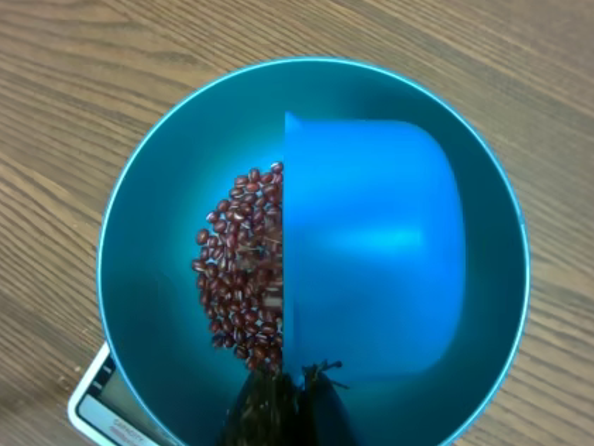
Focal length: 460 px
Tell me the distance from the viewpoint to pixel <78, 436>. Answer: 26.6 cm
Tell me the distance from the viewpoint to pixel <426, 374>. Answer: 19.7 cm
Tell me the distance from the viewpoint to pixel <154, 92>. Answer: 30.0 cm
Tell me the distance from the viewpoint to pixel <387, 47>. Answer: 30.1 cm
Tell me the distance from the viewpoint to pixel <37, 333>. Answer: 27.6 cm
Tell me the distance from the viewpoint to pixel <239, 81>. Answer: 19.1 cm
